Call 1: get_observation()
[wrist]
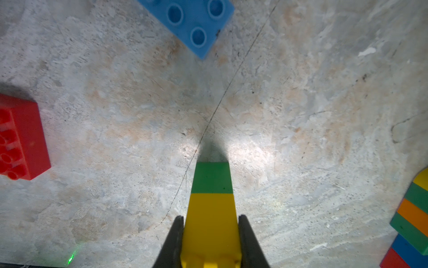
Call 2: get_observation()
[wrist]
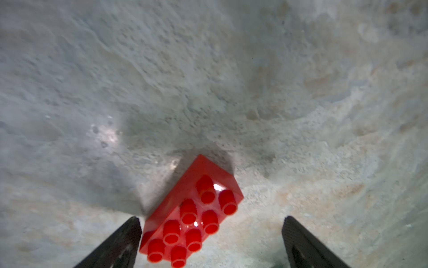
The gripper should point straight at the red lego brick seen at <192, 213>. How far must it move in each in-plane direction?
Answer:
10 millimeters left / 20 millimeters up.
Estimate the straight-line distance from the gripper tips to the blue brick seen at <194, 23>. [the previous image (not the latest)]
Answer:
113 millimeters.
